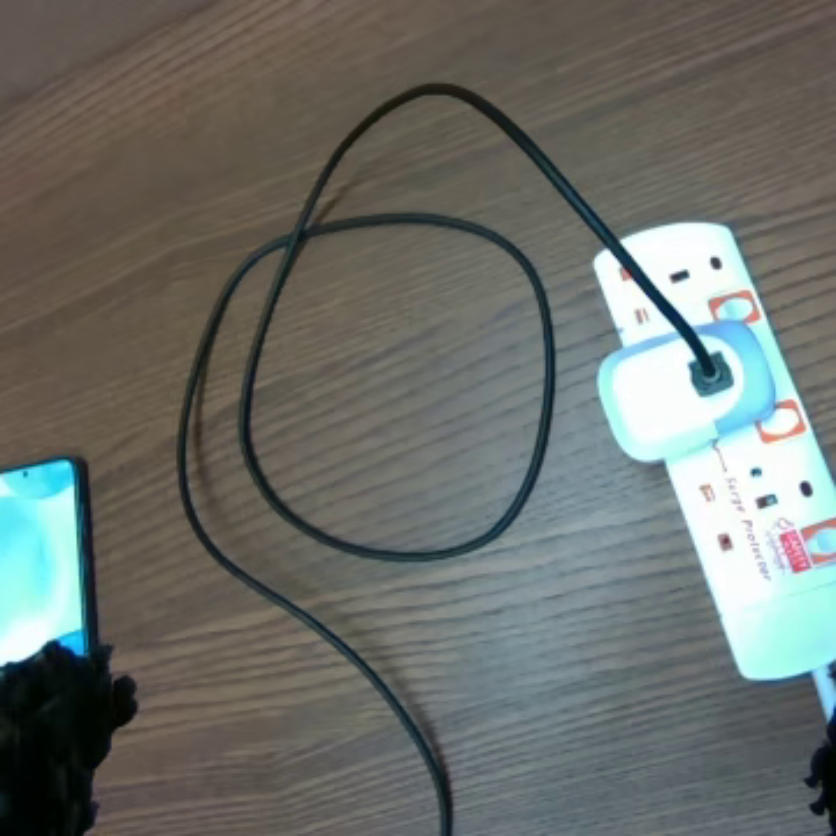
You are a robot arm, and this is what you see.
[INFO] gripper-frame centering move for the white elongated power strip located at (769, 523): 12.4 centimetres right and 10.5 centimetres down
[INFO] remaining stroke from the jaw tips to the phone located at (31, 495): 31.4 centimetres
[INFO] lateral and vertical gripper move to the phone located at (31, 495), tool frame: 26.9 centimetres left and 16.0 centimetres down
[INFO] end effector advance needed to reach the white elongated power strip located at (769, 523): 20.2 centimetres
